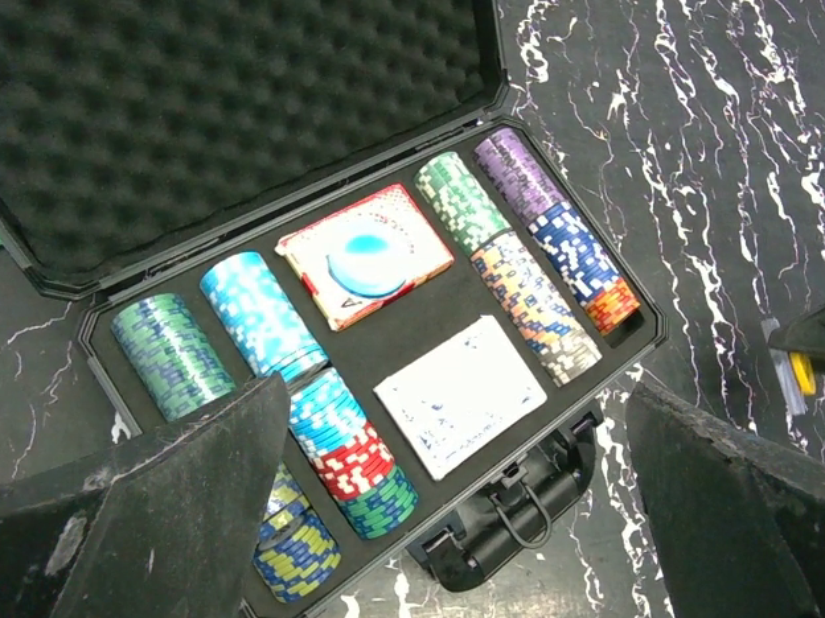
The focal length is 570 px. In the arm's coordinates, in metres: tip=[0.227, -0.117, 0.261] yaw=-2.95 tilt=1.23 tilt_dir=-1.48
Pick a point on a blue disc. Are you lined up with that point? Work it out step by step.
Blue disc: pixel (368, 258)
Where the gripper would land, going straight down: (360, 458)
Offset right in the image ~ -0.002 m
Offset up in the image ~ 0.121 m
Image right, in the arm's axes = (cos(yaw), sin(yaw)) = (cos(-2.95), sin(-2.95)) = (-0.982, -0.190)
Image up, in the arm's axes = (-sin(yaw), cos(yaw)) = (0.190, -0.982)
Move = offset right * image right + offset up * image up = -0.002 * (-0.982, -0.190) + 0.121 * (0.190, -0.982) = (0.025, -0.118) m
Goal = tip + move = (0.227, -0.117) + (0.025, -0.118) = (0.252, -0.235) m
Length of the move = sqrt(0.025**2 + (-0.118)**2) = 0.121 m
Lined up (within 0.02 m)? 0.121 >= 0.02, so no
